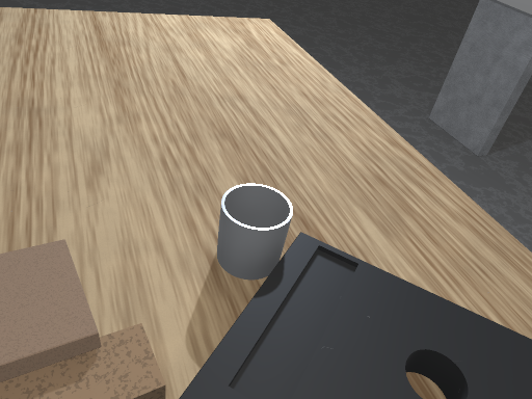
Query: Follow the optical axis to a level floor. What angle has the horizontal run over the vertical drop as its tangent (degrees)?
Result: 52°.
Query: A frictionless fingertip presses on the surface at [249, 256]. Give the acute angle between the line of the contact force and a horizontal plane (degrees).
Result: 2°.
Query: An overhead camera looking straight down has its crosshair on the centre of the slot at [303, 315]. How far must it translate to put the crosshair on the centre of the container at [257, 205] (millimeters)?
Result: 79 millimeters.
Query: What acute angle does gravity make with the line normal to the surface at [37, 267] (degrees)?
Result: 19°.
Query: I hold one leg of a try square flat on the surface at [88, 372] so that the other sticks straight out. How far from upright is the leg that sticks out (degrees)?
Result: 0°.
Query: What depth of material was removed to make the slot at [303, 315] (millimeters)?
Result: 4 millimeters.
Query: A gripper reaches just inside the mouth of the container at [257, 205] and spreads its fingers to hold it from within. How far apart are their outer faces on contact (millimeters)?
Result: 47 millimeters.
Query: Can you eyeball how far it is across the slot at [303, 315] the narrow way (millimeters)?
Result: 32 millimeters.
